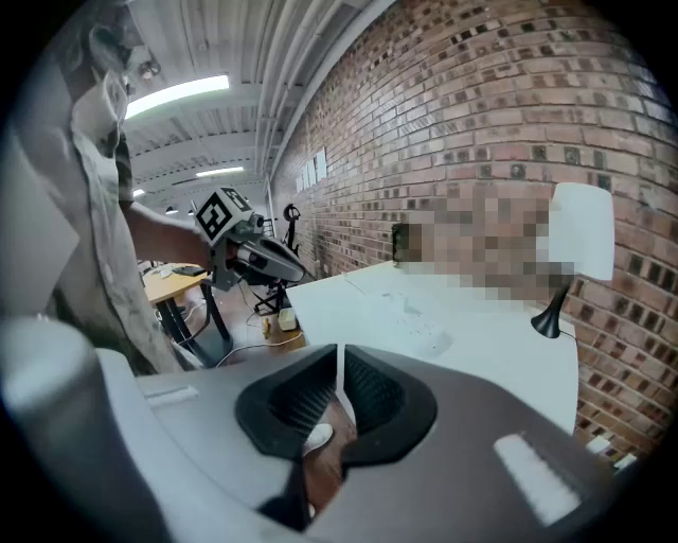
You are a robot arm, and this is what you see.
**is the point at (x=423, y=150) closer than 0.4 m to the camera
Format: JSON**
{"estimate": false}

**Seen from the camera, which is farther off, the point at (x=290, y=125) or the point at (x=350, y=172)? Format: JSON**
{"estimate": "point at (x=290, y=125)"}

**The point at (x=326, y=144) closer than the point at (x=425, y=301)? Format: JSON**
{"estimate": false}

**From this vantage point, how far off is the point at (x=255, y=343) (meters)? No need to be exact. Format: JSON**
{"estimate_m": 1.2}

